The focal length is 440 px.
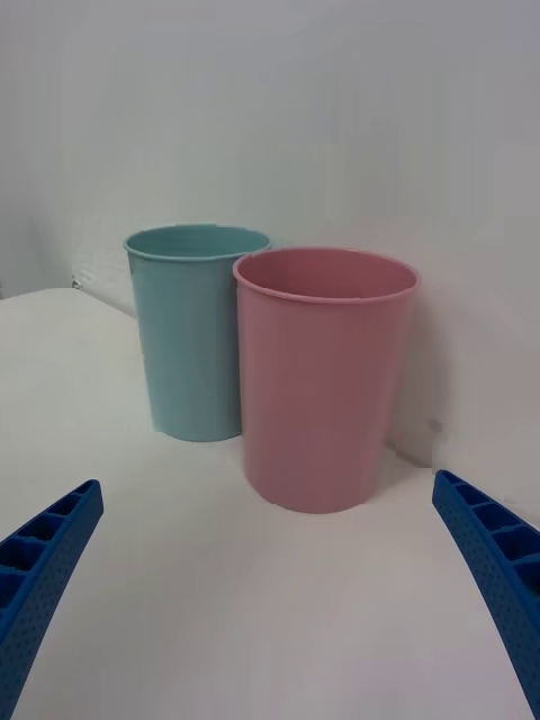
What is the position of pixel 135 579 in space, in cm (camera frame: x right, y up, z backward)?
(-10.6, -17.6, -35.7)

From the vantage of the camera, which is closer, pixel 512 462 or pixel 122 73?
pixel 512 462

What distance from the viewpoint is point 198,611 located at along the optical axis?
33.5cm

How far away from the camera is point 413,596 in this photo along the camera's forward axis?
1.148 ft

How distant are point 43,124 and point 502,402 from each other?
36.62 inches

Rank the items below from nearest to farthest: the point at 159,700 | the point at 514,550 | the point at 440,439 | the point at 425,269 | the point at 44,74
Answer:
the point at 514,550 → the point at 159,700 → the point at 425,269 → the point at 440,439 → the point at 44,74

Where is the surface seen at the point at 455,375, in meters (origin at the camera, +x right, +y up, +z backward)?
(0.189, -0.012, -0.440)

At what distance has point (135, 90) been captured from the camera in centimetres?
62.4

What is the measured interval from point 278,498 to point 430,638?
168mm

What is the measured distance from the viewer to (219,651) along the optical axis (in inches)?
12.16

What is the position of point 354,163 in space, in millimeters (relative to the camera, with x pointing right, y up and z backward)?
(88, 198, -435)

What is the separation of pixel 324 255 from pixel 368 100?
5.75 inches

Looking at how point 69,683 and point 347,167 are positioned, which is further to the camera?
point 347,167

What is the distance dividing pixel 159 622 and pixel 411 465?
30.3 centimetres

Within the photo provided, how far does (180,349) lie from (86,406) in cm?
20.1

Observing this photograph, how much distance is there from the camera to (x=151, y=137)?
0.64m

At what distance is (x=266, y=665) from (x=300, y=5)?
1.854ft

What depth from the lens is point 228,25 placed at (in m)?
0.48

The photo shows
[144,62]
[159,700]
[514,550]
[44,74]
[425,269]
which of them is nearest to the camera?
[514,550]

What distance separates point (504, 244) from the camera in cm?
37.0

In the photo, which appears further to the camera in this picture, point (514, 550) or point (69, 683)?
point (69, 683)

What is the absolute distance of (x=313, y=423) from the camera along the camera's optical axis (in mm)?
374

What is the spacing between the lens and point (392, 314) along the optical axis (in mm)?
338
